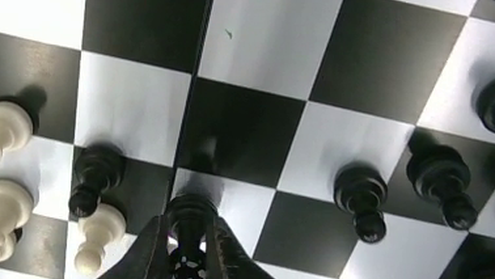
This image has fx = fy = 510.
How much jaw opening does the black pawn located at [359, 185] require, in millimeters? Edge to edge, the black pawn located at [359, 185] spans 13 mm.
Say the depth of the black pawn located at [359, 185]. Measure in millimeters. The range from the camera to the black pawn located at [359, 185] is 150 mm.
